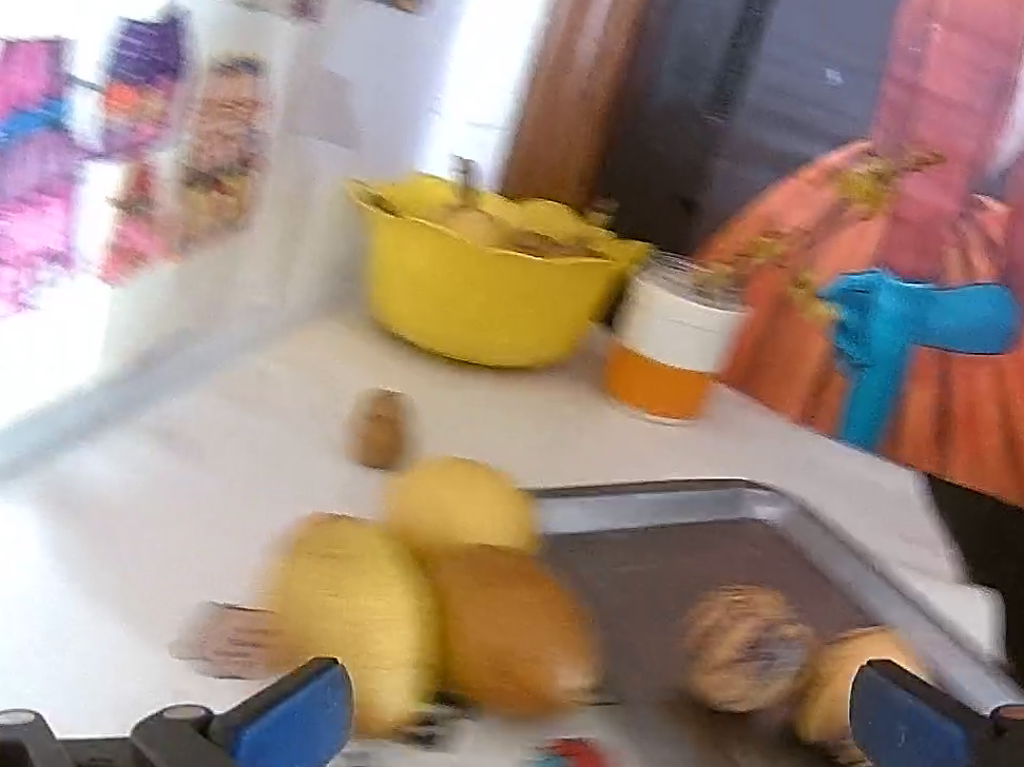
Where would the orange-and-white cup land, bottom or top, once the image is given a quarter-turn counterclockwise? top
I want a half-size crop that excludes the orange-and-white cup. Which half do I discard, right or left? right
